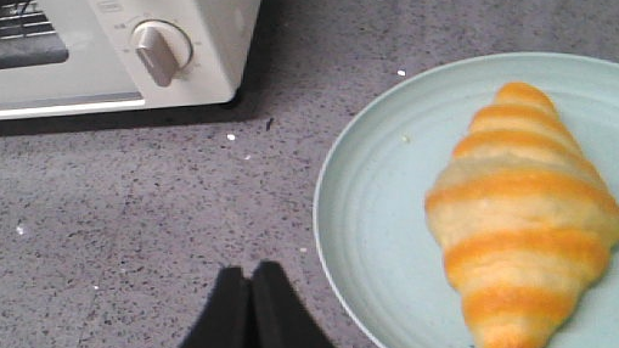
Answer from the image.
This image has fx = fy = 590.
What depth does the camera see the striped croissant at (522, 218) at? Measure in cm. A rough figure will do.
around 25 centimetres
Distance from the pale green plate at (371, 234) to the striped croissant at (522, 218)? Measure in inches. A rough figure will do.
around 3 inches
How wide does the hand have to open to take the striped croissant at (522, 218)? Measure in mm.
around 81 millimetres
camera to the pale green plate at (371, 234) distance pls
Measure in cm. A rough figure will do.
around 32 centimetres
